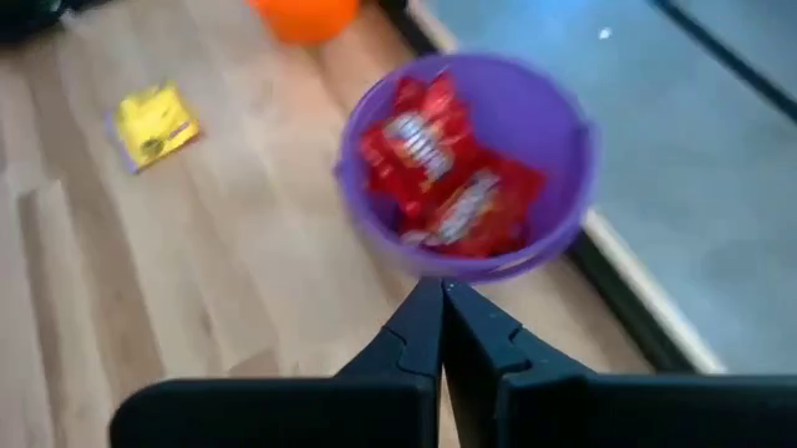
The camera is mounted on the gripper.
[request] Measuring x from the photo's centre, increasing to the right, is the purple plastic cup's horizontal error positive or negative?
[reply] Positive
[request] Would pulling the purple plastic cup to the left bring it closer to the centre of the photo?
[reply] Yes
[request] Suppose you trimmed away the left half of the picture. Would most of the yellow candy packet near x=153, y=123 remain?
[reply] No
